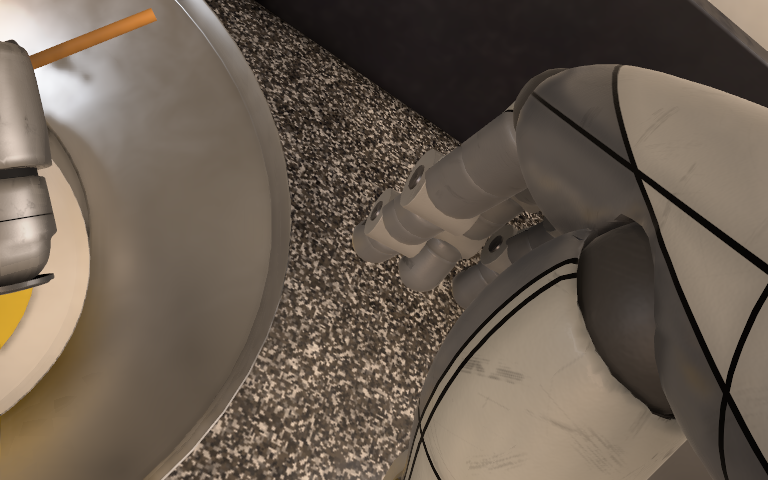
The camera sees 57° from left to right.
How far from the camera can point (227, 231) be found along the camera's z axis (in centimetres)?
72.0

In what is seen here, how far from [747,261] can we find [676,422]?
2.6 cm

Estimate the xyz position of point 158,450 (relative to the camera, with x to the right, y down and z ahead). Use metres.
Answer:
(-0.174, 0.162, 0.551)

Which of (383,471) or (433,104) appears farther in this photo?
(433,104)

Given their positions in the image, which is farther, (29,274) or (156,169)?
(156,169)

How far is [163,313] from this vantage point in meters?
0.67

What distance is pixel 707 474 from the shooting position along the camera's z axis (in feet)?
2.84

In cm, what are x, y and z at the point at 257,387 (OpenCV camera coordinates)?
(-13.9, 16.2, 78.3)

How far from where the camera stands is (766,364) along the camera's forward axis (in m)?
0.06

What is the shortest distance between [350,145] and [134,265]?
0.44 meters

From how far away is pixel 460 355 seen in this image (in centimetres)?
9.5

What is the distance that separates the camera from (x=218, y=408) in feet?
1.87

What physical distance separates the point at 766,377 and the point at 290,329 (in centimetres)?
80.2

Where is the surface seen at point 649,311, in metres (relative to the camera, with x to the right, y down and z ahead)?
(0.030, 0.008, 0.080)

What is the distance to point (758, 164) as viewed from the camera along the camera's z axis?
0.08 m

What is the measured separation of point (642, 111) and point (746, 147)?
21 mm

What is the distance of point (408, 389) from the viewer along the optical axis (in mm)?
895

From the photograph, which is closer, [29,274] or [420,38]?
[29,274]

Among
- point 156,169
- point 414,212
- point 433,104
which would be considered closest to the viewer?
point 414,212

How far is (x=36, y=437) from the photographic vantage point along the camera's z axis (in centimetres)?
56.4

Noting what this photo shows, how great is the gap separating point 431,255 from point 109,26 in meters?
0.42

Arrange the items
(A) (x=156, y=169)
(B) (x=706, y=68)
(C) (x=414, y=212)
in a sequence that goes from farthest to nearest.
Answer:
(B) (x=706, y=68) > (A) (x=156, y=169) > (C) (x=414, y=212)

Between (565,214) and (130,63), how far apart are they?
78.0 centimetres
